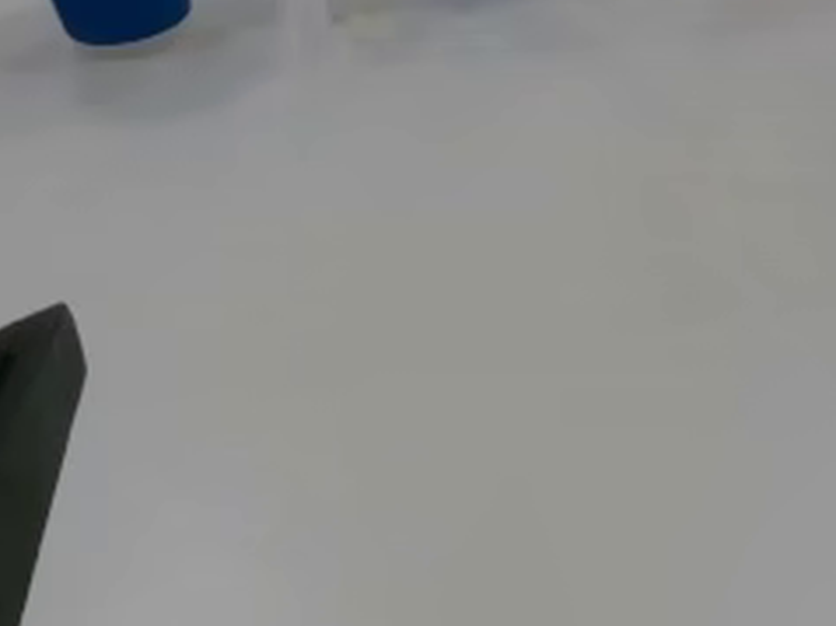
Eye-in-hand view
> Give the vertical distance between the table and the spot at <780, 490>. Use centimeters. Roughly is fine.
roughly 0 centimetres
